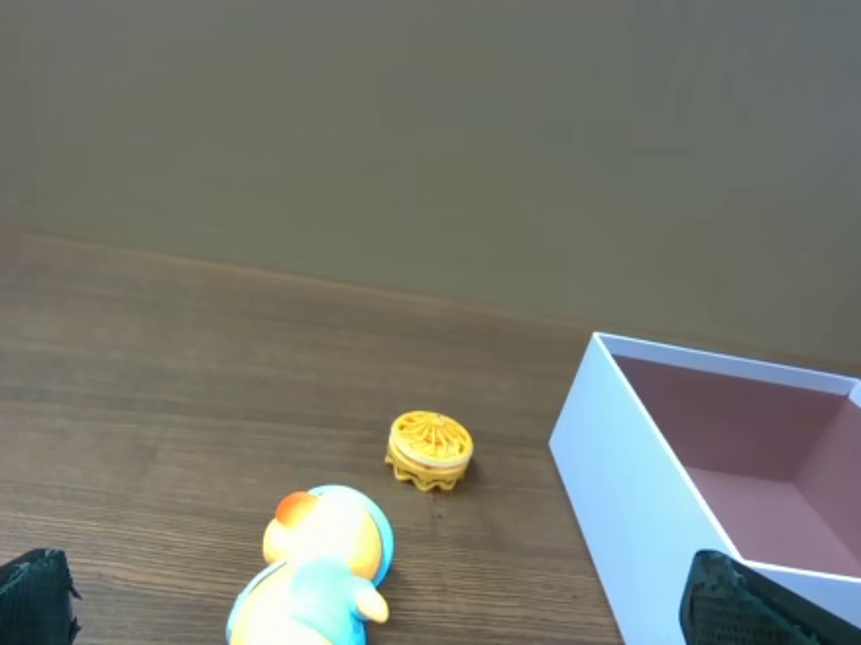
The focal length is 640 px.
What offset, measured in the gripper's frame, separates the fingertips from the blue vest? left 24mm, down 115mm and forward 98mm
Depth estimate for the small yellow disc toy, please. 380mm
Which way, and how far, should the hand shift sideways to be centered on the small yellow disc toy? right 31mm
